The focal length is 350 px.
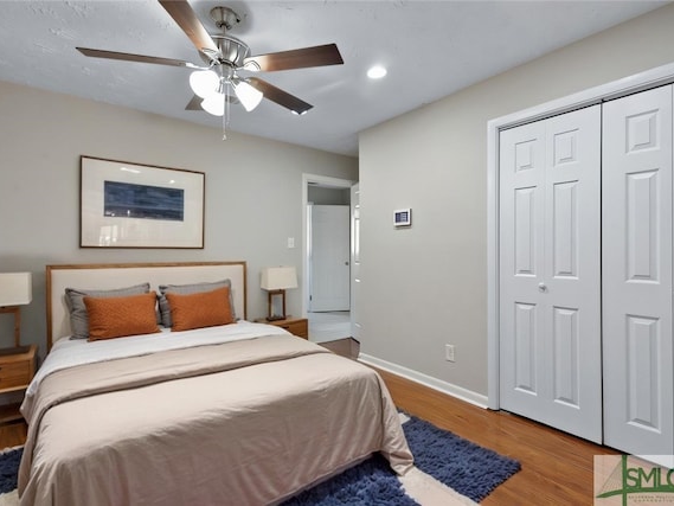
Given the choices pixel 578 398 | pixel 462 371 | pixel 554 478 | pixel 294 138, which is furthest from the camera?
pixel 294 138

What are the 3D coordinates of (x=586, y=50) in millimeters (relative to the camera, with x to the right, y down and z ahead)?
(1553, -1258, 2169)

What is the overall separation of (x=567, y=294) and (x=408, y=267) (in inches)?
52.4

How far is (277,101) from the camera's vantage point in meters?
2.16

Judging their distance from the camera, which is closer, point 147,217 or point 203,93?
point 203,93

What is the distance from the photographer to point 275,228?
4085mm

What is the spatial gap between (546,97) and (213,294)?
117 inches

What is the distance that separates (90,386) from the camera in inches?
63.1

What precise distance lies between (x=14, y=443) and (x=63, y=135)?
229 centimetres

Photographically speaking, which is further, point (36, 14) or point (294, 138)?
point (294, 138)

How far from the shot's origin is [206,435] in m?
1.43

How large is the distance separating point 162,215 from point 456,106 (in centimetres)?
283

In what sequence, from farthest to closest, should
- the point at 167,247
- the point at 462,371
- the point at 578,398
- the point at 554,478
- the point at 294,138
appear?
the point at 294,138
the point at 167,247
the point at 462,371
the point at 578,398
the point at 554,478

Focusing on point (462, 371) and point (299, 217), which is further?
point (299, 217)

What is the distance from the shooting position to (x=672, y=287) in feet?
6.16

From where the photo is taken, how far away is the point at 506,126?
8.43ft

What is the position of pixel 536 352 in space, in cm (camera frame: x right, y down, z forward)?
(139, 69, 244)

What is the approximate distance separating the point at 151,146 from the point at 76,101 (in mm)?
626

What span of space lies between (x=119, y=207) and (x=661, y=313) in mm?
3987

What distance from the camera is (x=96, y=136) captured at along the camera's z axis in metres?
3.02

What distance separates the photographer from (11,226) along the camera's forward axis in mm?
2681

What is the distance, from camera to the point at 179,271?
10.9 ft

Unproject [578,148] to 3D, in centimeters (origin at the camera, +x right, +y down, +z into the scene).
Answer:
(154, -66, 222)
